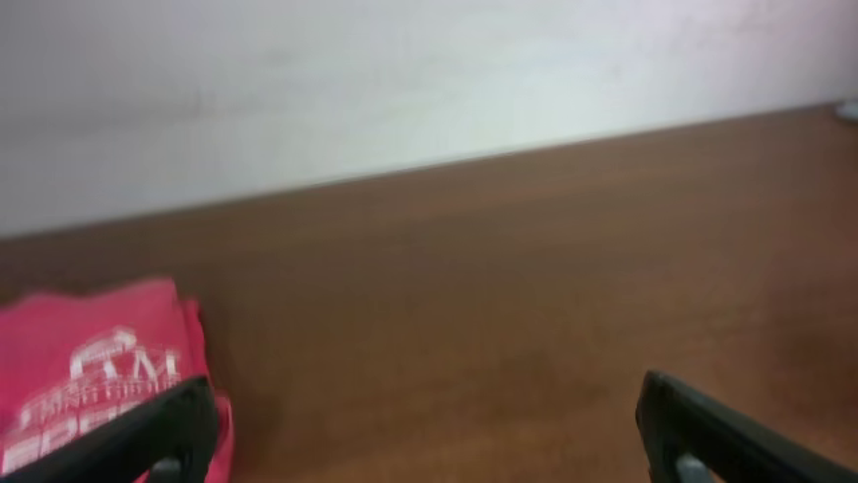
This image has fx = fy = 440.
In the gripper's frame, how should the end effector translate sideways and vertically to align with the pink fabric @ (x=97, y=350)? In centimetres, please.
22.5 cm left, then 12.1 cm down

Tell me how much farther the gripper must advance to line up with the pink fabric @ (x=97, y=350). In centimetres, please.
15.8 cm

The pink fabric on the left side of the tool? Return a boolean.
True

